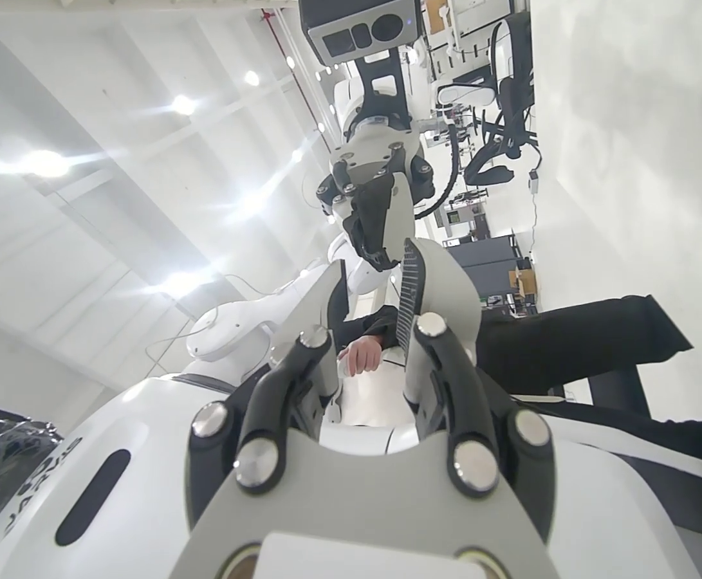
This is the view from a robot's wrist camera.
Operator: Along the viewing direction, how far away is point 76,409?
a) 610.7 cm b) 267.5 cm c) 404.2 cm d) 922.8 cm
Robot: c)
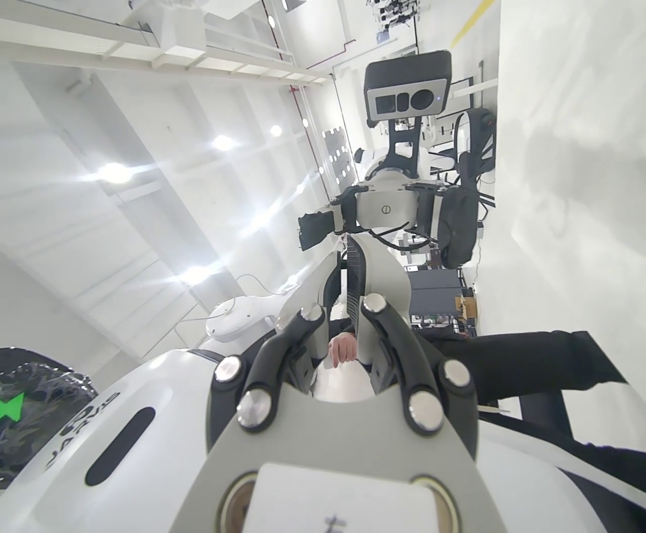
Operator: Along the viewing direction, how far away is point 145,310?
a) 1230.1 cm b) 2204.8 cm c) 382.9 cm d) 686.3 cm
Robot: c)
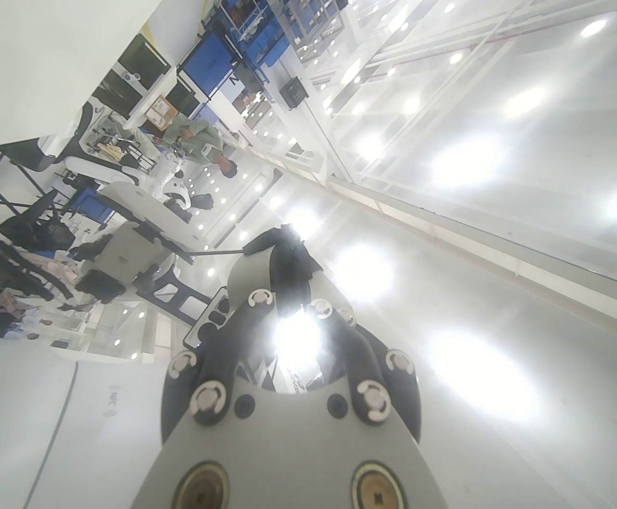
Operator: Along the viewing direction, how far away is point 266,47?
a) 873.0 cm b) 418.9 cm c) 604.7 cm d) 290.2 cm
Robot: b)
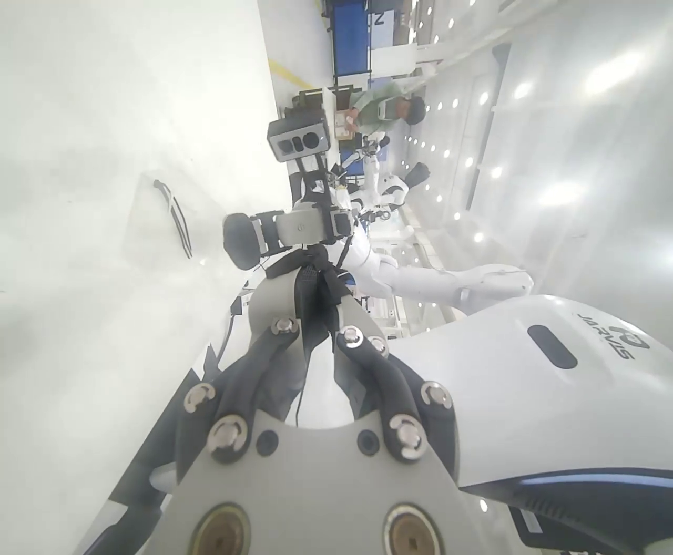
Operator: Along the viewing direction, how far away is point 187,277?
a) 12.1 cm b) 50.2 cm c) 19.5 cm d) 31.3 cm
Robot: d)
